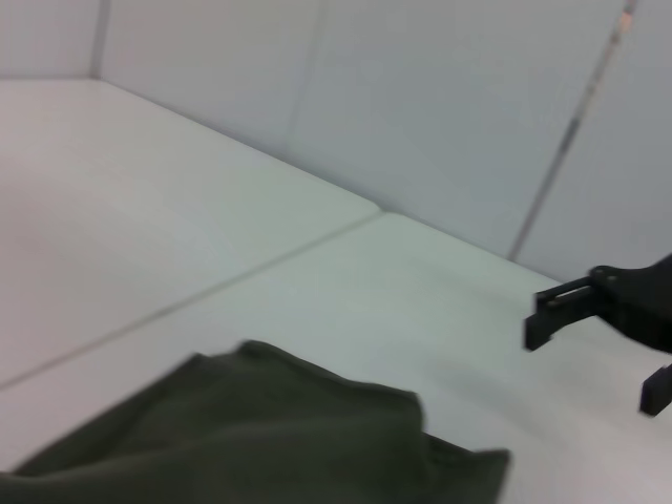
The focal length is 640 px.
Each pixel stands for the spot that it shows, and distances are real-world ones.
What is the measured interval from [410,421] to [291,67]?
0.65 metres

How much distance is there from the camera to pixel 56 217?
24.40 inches

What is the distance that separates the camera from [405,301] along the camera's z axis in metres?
0.67

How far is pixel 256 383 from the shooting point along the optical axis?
18.48 inches

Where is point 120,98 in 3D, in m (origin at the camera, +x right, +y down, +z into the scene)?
(-0.337, -0.256, 1.044)

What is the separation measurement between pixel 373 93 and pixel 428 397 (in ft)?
1.71

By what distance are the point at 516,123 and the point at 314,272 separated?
1.173 ft

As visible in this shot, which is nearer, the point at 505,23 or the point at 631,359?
the point at 631,359

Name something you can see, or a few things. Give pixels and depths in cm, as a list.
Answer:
- shirt (253, 436): 41.2 cm

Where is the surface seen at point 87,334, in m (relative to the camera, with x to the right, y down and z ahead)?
(-0.176, 0.057, 0.471)

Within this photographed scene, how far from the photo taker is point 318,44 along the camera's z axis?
92.8 cm

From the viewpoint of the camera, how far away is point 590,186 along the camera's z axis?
2.667ft

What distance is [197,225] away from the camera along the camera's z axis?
695 millimetres

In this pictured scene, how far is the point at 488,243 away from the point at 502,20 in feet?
0.95

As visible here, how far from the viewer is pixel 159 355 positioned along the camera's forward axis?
472mm

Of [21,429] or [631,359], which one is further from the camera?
[631,359]

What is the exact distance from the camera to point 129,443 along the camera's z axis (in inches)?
15.16

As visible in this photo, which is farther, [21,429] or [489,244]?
[489,244]
